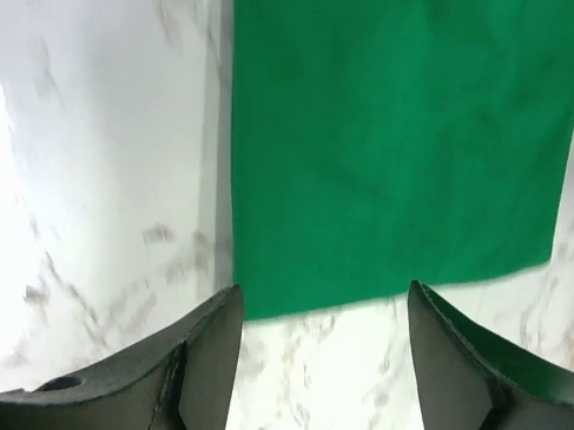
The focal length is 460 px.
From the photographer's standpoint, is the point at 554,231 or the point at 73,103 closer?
the point at 73,103

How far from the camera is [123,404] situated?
0.210ft

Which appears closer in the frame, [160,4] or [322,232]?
[160,4]

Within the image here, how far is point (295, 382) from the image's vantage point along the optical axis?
11.77 inches

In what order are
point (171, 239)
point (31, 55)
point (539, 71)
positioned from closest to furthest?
point (31, 55), point (171, 239), point (539, 71)

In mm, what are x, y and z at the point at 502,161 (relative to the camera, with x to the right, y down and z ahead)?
(142, -35, 295)

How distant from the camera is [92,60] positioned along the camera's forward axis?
0.201 m

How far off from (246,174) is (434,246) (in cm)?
13.9

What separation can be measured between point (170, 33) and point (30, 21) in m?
0.052

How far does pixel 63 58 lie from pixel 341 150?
132 millimetres

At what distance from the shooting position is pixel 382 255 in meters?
0.281

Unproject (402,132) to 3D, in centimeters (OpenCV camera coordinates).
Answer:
(6.5, -4.6, 25.7)

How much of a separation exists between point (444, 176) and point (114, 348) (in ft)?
0.694

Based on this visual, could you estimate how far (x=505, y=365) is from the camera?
0.077 m

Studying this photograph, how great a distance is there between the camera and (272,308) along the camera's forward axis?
0.261m

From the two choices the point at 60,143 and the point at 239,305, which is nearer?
the point at 239,305

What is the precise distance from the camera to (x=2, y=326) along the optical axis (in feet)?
0.726

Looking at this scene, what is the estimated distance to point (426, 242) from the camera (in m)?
0.292

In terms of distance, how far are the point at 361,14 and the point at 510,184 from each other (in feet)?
0.525

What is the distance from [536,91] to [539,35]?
33mm

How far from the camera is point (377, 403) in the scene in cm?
33.7

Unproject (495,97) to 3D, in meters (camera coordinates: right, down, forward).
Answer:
(0.128, -0.072, 0.275)

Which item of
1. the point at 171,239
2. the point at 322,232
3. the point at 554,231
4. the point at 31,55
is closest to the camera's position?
the point at 31,55
